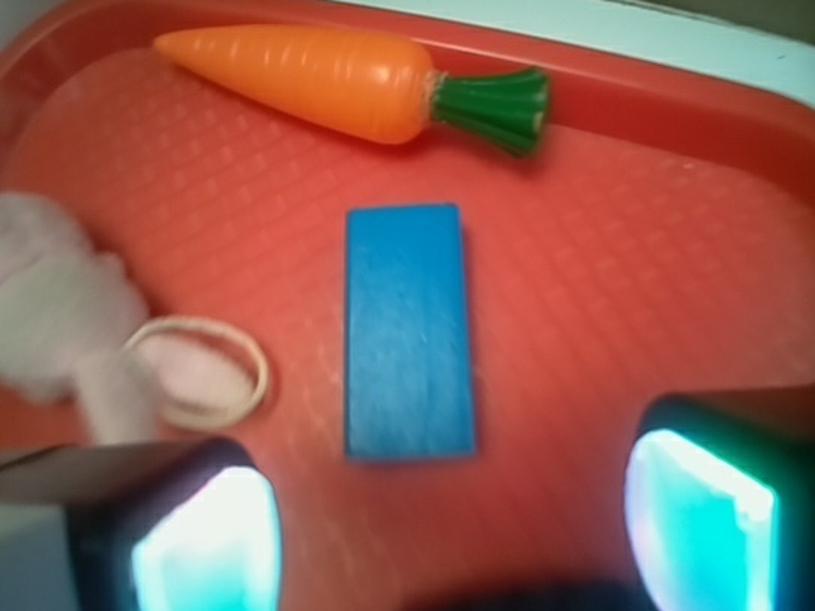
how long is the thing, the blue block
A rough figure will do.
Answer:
0.06 metres end to end.
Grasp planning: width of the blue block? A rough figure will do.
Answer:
Maybe 0.03 metres.
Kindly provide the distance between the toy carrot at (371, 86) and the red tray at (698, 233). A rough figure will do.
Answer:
Looks like 0.10 metres.
